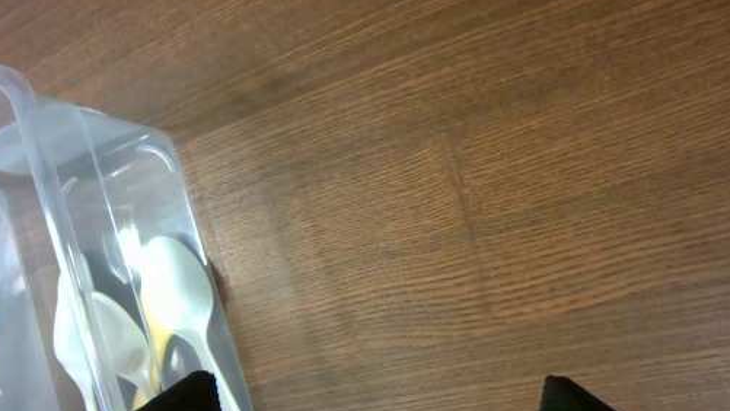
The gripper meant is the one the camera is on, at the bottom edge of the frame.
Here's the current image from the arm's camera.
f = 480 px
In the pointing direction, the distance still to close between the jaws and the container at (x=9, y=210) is 23.3 cm.
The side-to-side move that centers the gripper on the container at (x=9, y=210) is 26.4 cm left.
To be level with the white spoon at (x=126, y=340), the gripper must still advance 15.9 cm.
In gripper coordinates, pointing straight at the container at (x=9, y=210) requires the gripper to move down.
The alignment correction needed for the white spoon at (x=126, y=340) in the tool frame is 15.6 cm left and 11.3 cm down.
